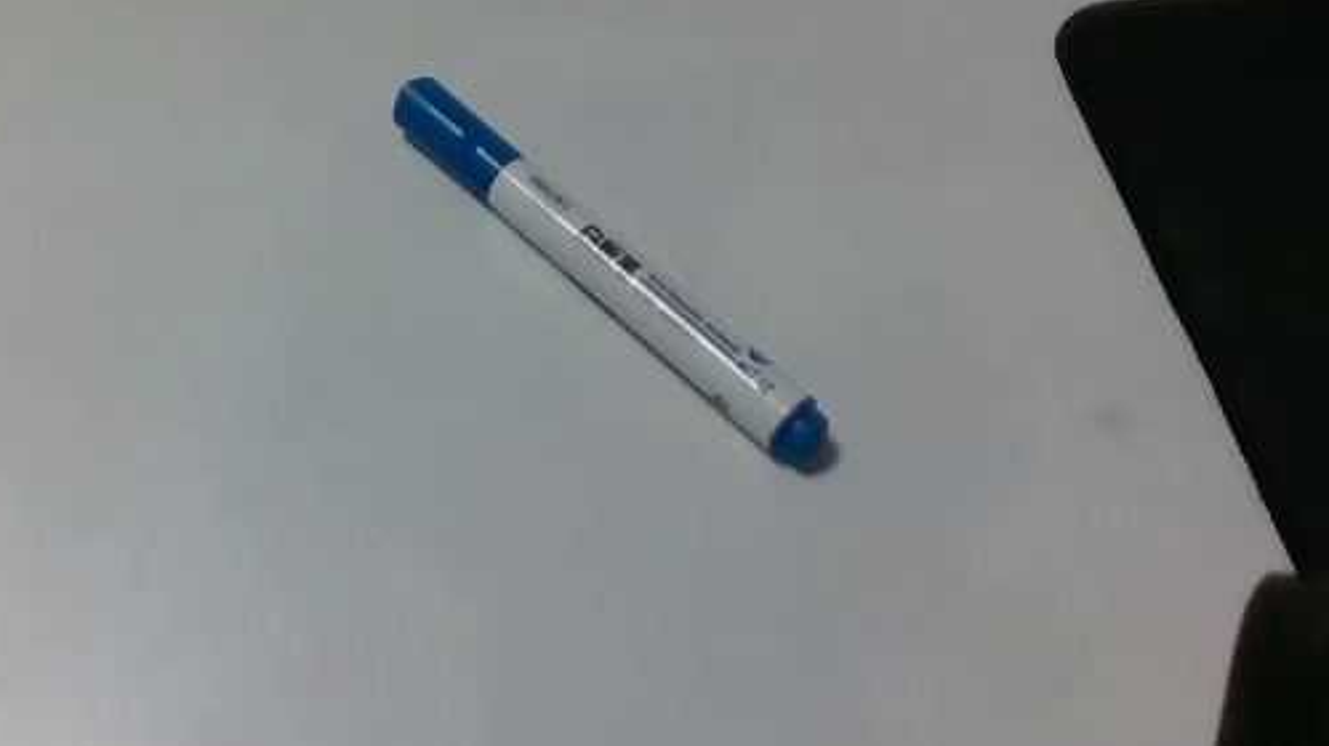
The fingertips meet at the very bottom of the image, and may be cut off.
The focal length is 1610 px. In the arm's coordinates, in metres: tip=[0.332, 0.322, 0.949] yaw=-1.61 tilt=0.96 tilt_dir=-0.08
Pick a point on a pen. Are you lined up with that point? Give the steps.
Pen: at (616, 275)
Going straight down, the gripper lands: below the picture
Gap right in the picture ≈ 0.039 m
Gap up in the picture ≈ 0.171 m
Picture right, in the arm's axes = (cos(yaw), sin(yaw)) = (cos(-1.61), sin(-1.61)) = (-0.039, -0.999)
Picture up, in the arm's axes = (-sin(yaw), cos(yaw)) = (0.999, -0.039)
Move = gap right * picture right + gap up * picture up = 0.039 * (-0.039, -0.999) + 0.171 * (0.999, -0.039) = (0.169, -0.046) m
Target = tip + move = (0.332, 0.322) + (0.169, -0.046) = (0.501, 0.276) m
Length of the move = sqrt(0.169^2 + (-0.046)^2) = 0.175 m
Lined up (within 0.02 m)? 0.175 >= 0.02, so no
